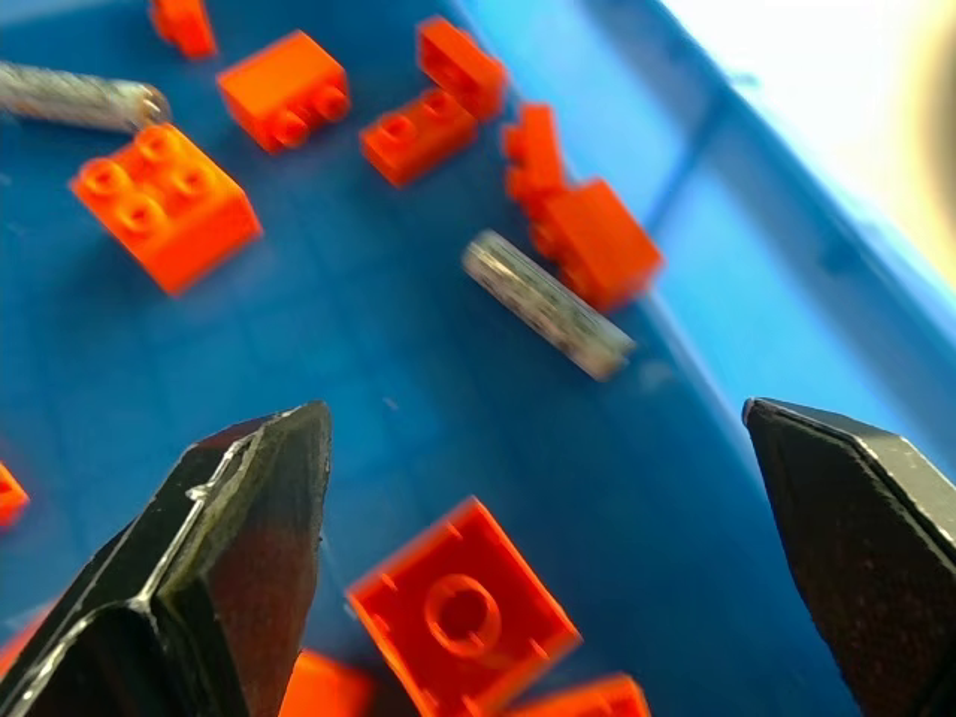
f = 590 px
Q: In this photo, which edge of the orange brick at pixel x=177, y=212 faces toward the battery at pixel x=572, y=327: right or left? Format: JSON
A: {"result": "right"}
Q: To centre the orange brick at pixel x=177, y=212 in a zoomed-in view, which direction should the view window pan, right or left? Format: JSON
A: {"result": "left"}
